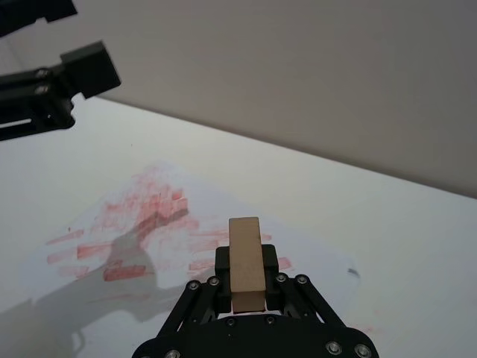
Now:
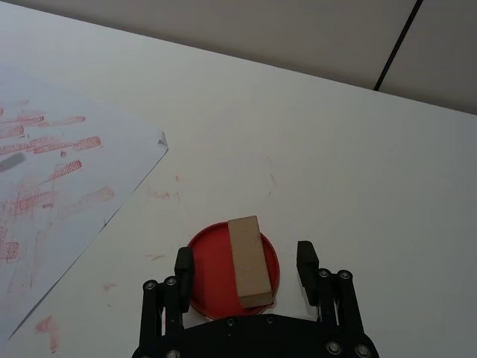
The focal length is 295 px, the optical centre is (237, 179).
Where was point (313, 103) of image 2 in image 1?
out of view
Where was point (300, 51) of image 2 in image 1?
out of view
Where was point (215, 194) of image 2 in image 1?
[422, 340]
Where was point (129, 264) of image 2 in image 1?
out of view
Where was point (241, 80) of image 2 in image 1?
[413, 205]
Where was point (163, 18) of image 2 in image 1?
[323, 139]
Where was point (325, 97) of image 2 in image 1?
out of view
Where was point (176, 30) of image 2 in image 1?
[333, 149]
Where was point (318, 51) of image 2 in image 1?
out of view
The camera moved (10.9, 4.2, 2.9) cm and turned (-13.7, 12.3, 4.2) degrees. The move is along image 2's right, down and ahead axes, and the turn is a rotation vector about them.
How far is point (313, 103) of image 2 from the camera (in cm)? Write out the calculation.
Match in image 1: out of view, so can't triangulate
Depth ≈ 27.9 cm
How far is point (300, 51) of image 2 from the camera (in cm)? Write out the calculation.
Match in image 1: out of view, so can't triangulate
Depth ≈ 29.9 cm
